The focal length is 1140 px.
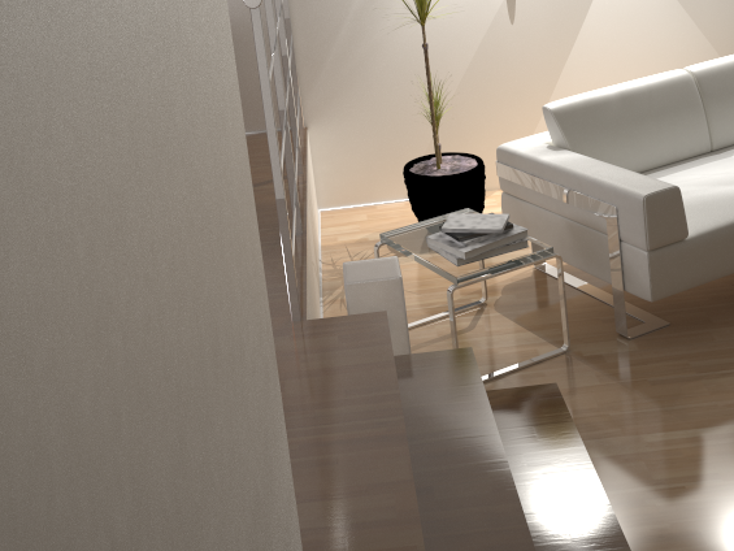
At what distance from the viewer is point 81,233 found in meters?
0.81

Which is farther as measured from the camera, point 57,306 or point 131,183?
point 131,183

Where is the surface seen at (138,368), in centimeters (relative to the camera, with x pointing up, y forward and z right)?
(-7, 97, -19)

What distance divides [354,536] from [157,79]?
5.34 feet

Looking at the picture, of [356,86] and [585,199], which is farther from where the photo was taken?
[356,86]

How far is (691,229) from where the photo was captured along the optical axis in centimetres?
417

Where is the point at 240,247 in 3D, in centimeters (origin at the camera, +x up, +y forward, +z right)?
(4, 189, -21)

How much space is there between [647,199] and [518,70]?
1.90 meters

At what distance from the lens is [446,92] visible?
5738mm

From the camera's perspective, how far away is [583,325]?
14.6 feet

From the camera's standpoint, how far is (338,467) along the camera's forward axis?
2.88m

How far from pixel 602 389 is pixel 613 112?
122 centimetres

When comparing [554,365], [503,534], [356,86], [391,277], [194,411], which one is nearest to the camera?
[194,411]

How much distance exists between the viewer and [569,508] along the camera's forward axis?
3171 mm

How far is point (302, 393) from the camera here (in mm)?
3226

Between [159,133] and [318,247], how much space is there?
427cm

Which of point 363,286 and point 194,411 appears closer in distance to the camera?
point 194,411

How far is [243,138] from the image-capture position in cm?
213

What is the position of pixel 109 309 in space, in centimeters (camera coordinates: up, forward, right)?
(-3, 88, -19)

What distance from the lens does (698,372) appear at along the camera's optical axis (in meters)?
4.05

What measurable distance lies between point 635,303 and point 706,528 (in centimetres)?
139

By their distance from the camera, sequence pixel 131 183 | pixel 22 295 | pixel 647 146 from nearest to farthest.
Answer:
pixel 22 295
pixel 131 183
pixel 647 146

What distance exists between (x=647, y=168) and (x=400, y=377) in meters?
1.73
